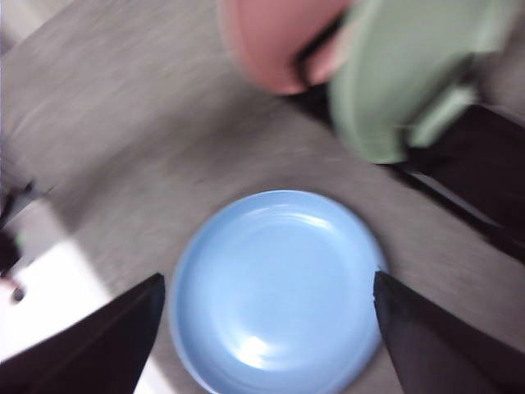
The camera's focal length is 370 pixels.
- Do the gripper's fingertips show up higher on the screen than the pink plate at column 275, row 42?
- No.
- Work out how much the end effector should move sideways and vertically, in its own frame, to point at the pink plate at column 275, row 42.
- The sideways and vertical offset from the gripper's axis to the pink plate at column 275, row 42 is 0.6 cm to the right and 8.2 cm up.
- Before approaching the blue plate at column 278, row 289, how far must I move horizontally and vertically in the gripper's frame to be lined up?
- Shift 0.8 cm to the right and 14.0 cm down.
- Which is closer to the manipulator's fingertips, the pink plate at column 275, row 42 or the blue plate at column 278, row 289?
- Go with the blue plate.
